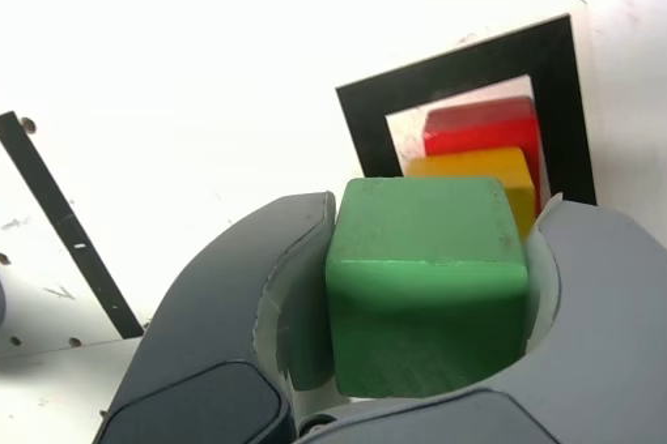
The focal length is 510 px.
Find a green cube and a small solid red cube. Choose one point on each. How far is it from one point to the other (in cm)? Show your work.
Green cube: at (427, 270), depth ~ 9.6 cm
Small solid red cube: at (491, 124), depth ~ 18.0 cm
Gap in the image plane ~ 6.1 cm
Depth gap = 18.0 - 9.6 = 8.4 cm
Straight-line distance = sqrt(gap in the image plane**2 + depth gap**2) = sqrt(6.1**2 + 8.4**2) = 10.4 cm
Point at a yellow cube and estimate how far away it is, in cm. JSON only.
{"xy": [502, 163], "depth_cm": 17.2}
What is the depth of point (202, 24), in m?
0.226
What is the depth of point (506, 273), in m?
0.094
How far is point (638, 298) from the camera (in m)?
0.075
